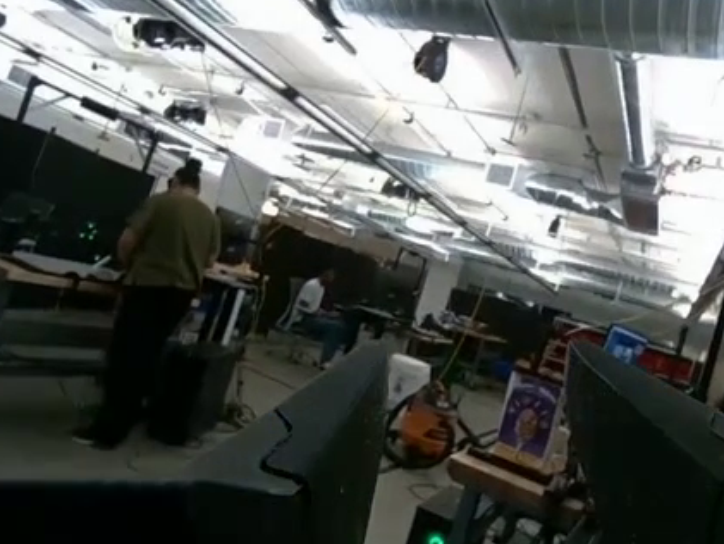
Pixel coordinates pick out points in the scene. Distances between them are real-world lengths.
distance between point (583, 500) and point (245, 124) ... 5.14 m
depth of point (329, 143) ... 5.99 m
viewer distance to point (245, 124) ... 5.93 m
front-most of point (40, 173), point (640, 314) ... point (40, 173)
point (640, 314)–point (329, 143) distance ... 3.68 m
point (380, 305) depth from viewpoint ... 5.93 m
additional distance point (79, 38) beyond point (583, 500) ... 3.75 m
